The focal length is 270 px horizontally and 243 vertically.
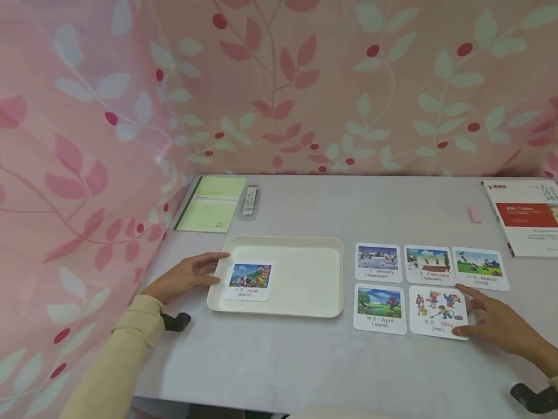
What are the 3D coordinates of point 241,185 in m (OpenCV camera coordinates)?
(-0.105, -0.077, 0.792)

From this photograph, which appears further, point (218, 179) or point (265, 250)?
point (218, 179)

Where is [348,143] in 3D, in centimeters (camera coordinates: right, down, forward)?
(17.9, -18.7, 68.1)

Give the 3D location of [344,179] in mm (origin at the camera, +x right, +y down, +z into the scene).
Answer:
(193, -100, 789)

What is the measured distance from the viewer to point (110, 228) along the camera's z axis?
1.756 ft

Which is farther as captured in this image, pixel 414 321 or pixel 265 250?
pixel 265 250

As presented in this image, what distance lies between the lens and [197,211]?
75.9 centimetres

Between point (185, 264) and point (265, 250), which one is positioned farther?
point (265, 250)

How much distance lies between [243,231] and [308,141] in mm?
300

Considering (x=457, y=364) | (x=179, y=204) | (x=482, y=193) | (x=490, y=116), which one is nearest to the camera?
(x=457, y=364)

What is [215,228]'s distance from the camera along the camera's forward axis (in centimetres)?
70.9

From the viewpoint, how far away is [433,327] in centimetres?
47.3

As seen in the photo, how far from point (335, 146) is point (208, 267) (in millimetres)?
448

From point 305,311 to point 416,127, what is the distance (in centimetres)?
51.4

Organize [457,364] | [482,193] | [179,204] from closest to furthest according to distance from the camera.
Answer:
1. [457,364]
2. [482,193]
3. [179,204]

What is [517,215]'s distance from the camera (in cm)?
57.9

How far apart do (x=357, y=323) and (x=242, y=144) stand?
54.8 centimetres

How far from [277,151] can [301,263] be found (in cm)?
33.4

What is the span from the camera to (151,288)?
1.705ft

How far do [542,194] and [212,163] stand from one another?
2.862ft

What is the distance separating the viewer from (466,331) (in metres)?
0.439

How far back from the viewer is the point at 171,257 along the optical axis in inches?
26.35

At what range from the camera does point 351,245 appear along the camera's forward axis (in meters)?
0.615
